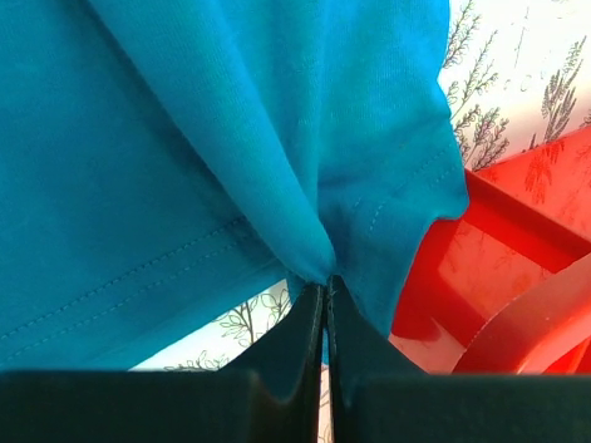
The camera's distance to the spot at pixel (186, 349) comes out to 15.8 centimetres.
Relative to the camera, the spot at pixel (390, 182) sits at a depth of 15.2 centimetres.
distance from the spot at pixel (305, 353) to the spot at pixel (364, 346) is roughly 1.1 centimetres
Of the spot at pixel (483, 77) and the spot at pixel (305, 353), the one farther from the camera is the spot at pixel (483, 77).
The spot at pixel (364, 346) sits 8.9 centimetres from the camera.
